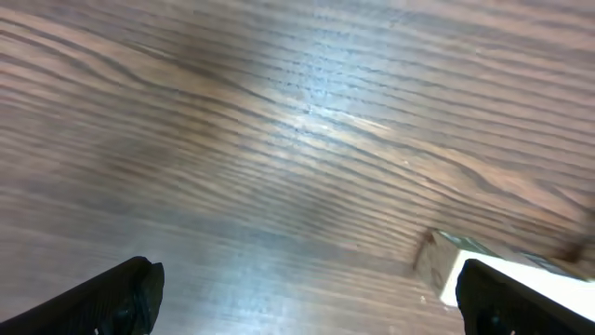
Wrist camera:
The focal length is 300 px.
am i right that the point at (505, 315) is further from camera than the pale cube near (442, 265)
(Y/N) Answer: N
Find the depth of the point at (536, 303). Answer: 0.06 m
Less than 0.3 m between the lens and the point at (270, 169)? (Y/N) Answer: Y
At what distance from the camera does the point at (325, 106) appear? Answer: 0.16 m
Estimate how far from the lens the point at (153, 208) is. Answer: 0.15 m
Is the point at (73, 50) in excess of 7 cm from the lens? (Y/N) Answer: Y
